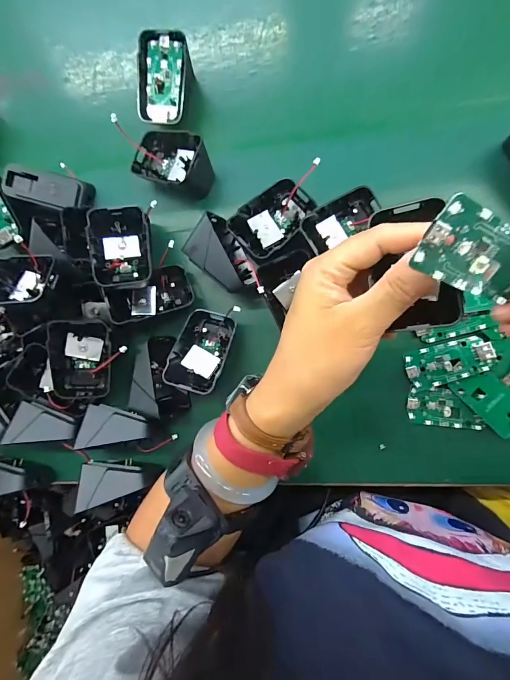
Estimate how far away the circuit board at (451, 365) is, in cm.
27.1
